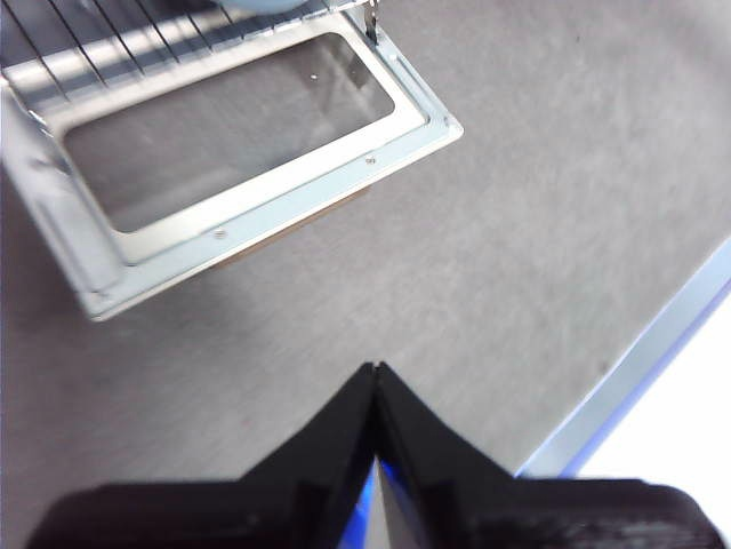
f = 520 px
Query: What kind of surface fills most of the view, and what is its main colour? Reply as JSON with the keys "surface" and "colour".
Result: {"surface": "flat tabletop or counter", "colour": "grey"}
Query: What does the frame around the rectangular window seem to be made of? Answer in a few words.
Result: Silvery metal
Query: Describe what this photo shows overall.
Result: A small oven, perhaps a toaster oven, is partly in view at the upper left, with its windowed door folded down and part of a wire rack showing. Part of something light blue is at the top edge, by the rack. The dark jaws of a gripper come in from the bottom, over a mostly empty grey surface.
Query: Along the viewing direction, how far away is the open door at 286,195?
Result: Approx. 34.9 centimeters
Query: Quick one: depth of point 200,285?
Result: Approx. 35.9 centimeters
